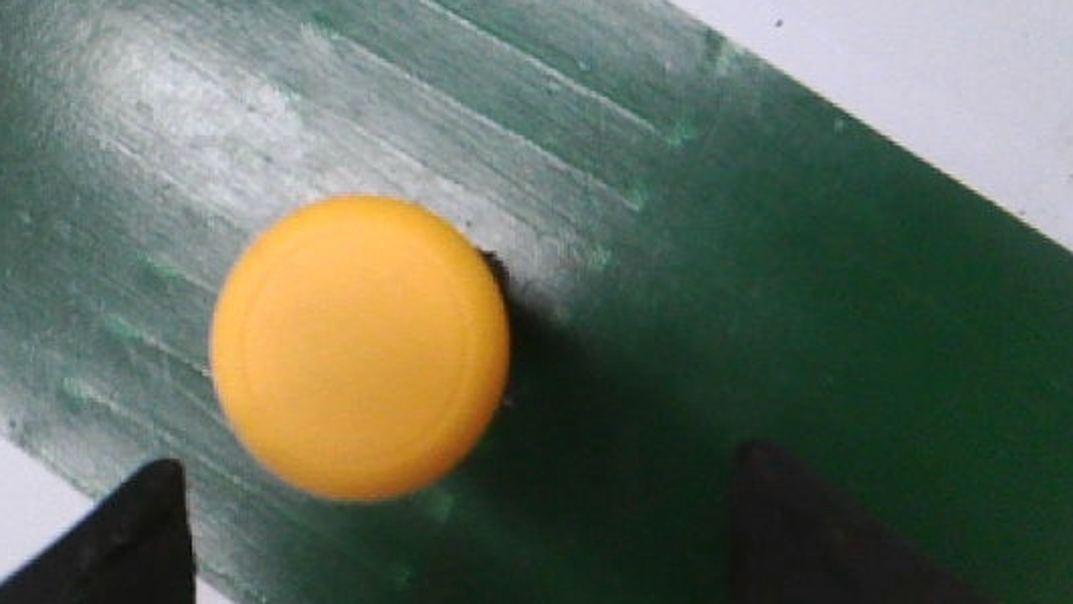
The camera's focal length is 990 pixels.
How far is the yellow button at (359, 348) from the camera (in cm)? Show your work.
Physical span ≈ 3.7 cm
Opposite edges: (255, 452), (467, 241)
Apparent span = sqrt((467 - 255)^2 + (452 - 241)^2) = 299 px
Depth = focal length * physical span / apparent span = 990 * 3.7 / 299 = 12.3 cm
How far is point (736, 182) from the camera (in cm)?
19.8
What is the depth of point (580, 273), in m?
0.20
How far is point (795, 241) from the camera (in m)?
0.20
